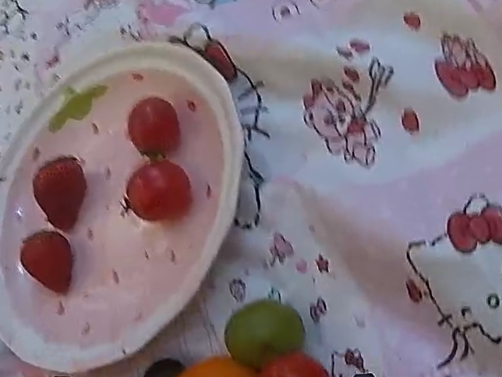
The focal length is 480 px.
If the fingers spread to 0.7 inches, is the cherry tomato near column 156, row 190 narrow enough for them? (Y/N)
N
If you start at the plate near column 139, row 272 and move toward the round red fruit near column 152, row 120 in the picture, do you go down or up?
up
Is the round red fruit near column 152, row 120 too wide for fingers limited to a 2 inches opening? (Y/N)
N
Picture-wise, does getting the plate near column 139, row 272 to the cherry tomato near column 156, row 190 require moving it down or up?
up
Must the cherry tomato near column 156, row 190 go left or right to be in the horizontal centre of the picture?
right
